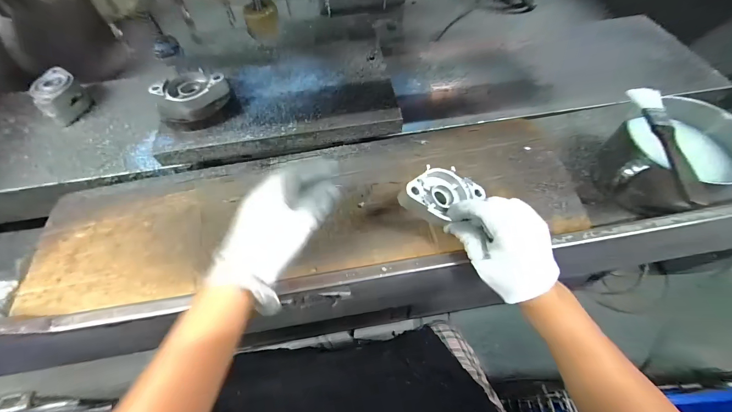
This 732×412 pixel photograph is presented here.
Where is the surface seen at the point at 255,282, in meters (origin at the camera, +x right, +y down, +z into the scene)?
(-0.092, 0.064, 0.262)

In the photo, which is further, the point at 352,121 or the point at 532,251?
the point at 352,121

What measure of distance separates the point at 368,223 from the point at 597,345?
0.878ft

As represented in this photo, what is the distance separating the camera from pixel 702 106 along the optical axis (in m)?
0.395

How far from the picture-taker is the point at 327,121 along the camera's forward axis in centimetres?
44.5

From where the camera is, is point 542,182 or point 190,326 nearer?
point 190,326

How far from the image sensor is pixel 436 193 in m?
0.363

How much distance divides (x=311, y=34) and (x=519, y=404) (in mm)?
953

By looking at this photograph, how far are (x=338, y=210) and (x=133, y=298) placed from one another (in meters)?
0.253

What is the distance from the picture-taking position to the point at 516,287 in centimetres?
30.7

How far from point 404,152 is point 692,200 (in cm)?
31.2

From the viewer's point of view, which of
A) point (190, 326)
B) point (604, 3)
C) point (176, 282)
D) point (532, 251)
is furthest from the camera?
point (604, 3)

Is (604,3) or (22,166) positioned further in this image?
(604,3)

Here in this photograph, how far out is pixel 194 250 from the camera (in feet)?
1.271

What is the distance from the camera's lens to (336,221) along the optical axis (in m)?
0.403

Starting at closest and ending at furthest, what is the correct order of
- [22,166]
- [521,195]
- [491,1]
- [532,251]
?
[532,251], [521,195], [22,166], [491,1]

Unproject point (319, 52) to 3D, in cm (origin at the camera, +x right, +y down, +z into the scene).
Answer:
(-8.0, -26.3, 53.9)

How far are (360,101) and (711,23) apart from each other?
2.428ft

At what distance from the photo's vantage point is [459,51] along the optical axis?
640mm

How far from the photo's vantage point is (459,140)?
462mm

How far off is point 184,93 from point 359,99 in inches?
9.89

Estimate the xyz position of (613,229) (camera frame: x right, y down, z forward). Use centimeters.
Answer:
(29.3, 2.8, 37.2)

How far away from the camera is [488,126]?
0.481m
